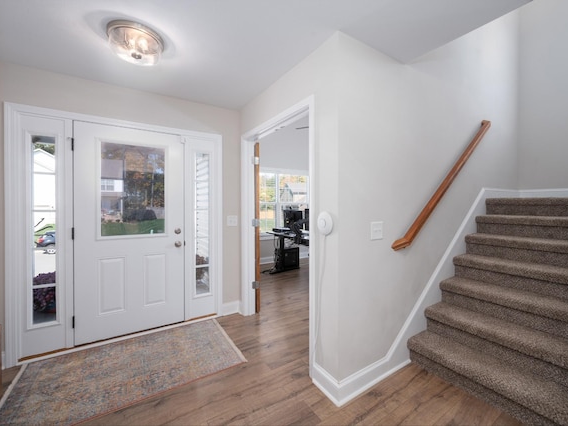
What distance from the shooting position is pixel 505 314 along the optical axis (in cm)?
190

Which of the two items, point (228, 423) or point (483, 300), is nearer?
point (228, 423)

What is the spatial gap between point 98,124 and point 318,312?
2629 millimetres

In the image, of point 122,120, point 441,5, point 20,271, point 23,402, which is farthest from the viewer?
point 122,120

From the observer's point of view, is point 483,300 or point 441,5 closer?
point 441,5

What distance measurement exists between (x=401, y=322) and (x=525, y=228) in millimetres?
1570

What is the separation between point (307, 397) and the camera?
5.80 feet

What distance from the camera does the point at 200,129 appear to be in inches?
117

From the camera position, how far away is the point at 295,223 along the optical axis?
4.92 meters

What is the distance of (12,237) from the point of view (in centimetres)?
215

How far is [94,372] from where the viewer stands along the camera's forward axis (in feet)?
6.84

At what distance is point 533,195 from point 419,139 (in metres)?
2.52

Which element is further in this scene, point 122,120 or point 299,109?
point 122,120

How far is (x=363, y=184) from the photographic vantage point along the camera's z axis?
1.81 metres

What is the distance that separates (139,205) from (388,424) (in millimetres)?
2767

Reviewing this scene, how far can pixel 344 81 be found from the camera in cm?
172

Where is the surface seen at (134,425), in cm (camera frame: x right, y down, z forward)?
(-90, 128, 158)

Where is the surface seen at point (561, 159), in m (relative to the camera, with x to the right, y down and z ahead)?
(3.48, -0.67, 3.09)

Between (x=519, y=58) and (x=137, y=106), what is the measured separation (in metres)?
4.86

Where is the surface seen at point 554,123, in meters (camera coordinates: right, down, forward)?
(3.42, -1.13, 3.11)

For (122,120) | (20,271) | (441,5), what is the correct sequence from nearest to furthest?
(441,5) < (20,271) < (122,120)

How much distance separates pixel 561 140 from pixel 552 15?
159 centimetres

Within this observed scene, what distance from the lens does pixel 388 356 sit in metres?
1.97
